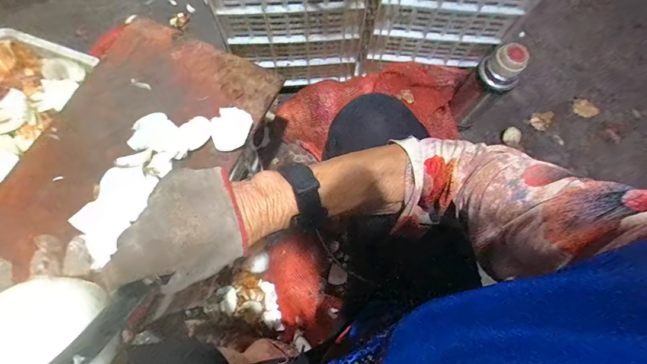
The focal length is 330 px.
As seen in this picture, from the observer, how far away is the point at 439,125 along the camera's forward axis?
0.842m

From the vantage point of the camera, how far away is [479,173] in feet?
0.978

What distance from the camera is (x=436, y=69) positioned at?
809 mm

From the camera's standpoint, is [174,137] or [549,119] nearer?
[174,137]

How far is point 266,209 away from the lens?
0.921 feet

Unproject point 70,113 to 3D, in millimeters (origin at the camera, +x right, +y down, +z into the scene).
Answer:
(-413, -112, 544)

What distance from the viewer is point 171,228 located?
0.239 m

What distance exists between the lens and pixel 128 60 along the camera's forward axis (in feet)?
1.857

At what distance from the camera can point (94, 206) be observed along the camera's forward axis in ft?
1.549

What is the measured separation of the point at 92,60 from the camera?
583mm

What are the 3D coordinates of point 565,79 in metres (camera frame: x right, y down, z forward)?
(0.665, -0.282, 0.915)

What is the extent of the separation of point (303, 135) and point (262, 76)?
25.9 cm

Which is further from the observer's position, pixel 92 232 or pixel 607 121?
pixel 607 121

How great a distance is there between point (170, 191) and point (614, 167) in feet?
3.598

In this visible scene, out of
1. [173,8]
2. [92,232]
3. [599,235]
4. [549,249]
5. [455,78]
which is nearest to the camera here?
[599,235]

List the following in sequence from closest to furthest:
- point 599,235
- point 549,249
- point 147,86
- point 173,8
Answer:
point 599,235, point 549,249, point 147,86, point 173,8

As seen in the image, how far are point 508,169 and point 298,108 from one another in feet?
1.980

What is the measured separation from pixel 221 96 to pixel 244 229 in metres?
0.355

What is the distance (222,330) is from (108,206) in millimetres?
384

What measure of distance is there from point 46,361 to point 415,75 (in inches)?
30.72

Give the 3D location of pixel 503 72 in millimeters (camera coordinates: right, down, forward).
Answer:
(364, -221, 673)

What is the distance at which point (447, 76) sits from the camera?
82.0 centimetres

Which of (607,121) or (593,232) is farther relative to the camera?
(607,121)
